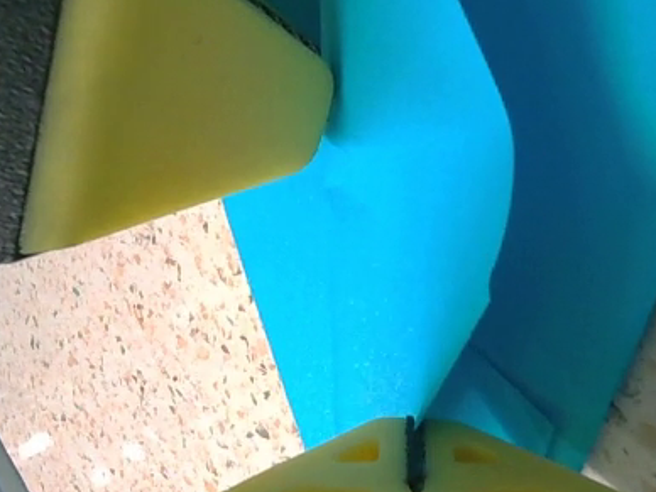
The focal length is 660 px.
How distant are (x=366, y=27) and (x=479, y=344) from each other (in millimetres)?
49

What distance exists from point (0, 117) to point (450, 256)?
0.164 feet

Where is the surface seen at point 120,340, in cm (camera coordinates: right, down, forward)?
(-5.8, 2.7, 19.8)

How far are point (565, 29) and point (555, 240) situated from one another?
27mm

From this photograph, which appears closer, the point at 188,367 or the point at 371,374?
the point at 371,374

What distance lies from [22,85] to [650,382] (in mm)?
82

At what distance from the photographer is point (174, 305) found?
0.566ft

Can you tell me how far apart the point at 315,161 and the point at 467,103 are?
0.111 feet

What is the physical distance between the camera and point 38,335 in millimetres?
244

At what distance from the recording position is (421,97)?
79mm

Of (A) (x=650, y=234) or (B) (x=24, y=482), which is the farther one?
(B) (x=24, y=482)

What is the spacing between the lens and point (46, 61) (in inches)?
2.51

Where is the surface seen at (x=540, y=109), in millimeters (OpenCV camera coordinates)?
(28, -18, 83)

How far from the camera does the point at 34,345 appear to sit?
9.71 inches

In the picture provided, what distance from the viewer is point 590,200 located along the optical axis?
81mm

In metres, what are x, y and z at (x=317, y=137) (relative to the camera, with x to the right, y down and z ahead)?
(-0.001, -0.015, 0.093)

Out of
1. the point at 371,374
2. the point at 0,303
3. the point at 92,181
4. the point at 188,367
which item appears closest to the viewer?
the point at 92,181

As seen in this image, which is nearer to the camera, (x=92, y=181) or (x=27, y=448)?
(x=92, y=181)

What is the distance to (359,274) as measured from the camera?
0.299ft

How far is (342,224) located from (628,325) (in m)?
0.041

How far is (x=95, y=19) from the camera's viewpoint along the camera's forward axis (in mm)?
63

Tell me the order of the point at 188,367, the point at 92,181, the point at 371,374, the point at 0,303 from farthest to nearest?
the point at 0,303 → the point at 188,367 → the point at 371,374 → the point at 92,181

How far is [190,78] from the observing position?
73 millimetres
